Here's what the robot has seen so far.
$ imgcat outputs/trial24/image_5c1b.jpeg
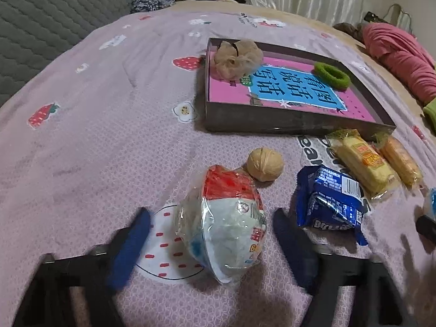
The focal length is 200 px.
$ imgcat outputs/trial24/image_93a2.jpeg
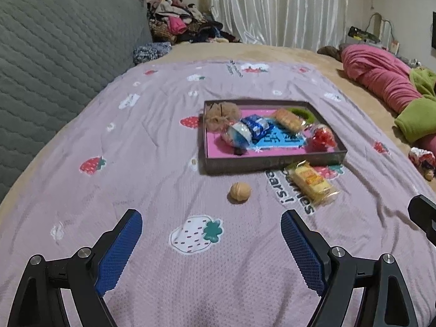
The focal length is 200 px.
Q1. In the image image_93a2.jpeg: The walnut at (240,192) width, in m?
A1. around 0.033 meters

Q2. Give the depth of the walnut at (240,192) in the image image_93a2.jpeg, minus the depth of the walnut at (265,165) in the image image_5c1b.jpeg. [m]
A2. 0.135 meters

